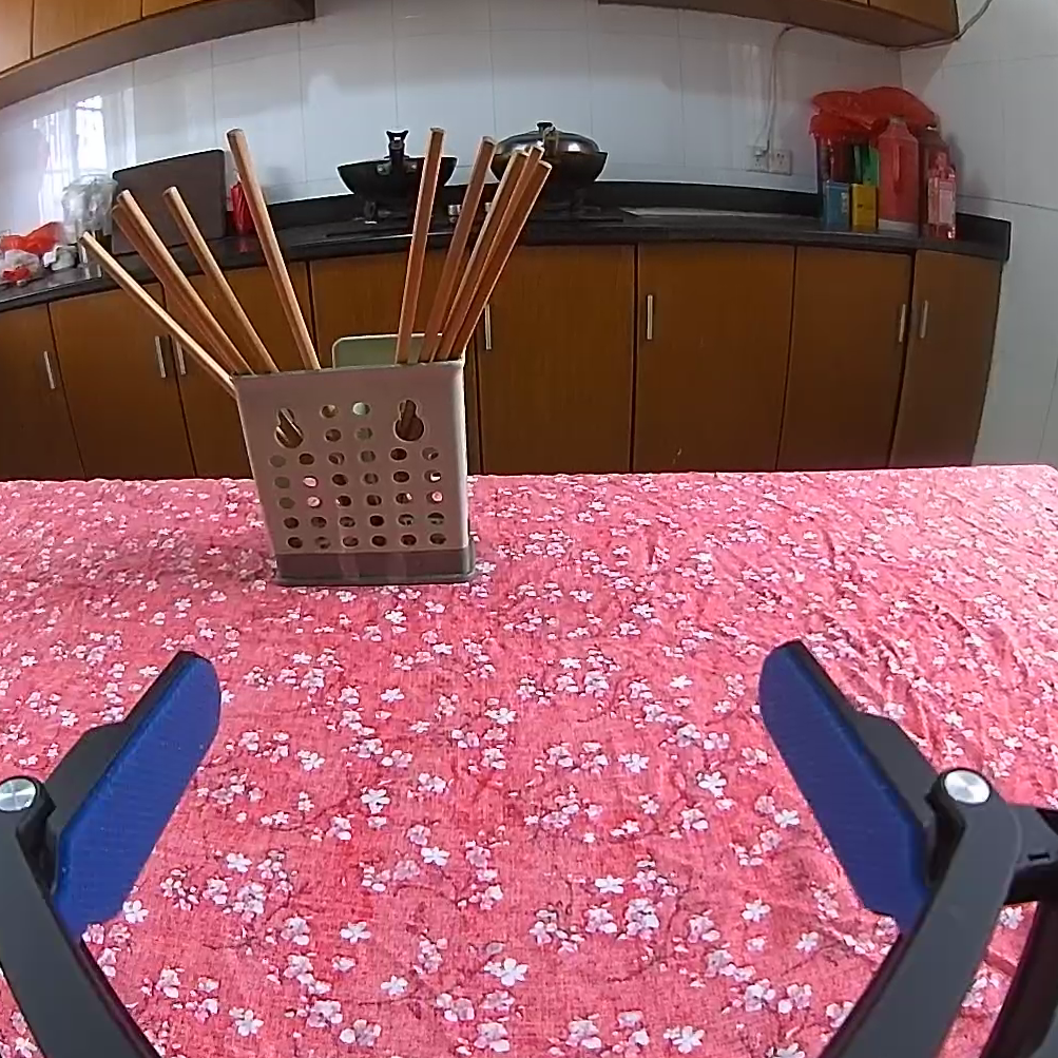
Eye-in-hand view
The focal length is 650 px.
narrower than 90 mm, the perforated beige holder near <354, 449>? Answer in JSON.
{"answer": false}

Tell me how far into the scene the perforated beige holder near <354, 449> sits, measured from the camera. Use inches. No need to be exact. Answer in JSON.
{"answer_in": 14}

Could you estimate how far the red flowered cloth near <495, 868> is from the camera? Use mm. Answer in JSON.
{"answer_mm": 217}

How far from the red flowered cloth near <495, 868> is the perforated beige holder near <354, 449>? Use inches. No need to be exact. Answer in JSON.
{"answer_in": 9}

